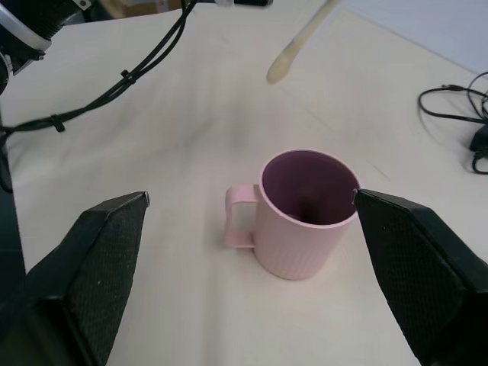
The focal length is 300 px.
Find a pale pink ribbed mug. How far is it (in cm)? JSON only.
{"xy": [285, 245], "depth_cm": 23.3}
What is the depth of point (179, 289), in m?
0.275
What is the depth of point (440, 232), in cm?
6.7
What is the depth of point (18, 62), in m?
0.276
